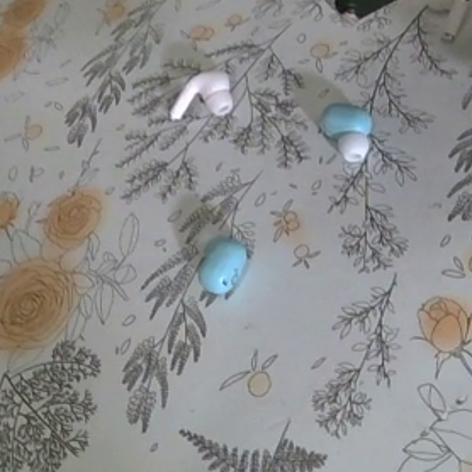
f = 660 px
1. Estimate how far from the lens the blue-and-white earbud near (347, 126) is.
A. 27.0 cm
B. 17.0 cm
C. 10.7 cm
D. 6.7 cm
A
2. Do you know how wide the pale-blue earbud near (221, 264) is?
1.7 cm
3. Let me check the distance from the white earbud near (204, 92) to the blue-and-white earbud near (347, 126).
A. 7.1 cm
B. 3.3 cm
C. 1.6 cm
A
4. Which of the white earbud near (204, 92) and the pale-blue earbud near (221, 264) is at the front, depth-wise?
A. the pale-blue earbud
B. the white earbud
A
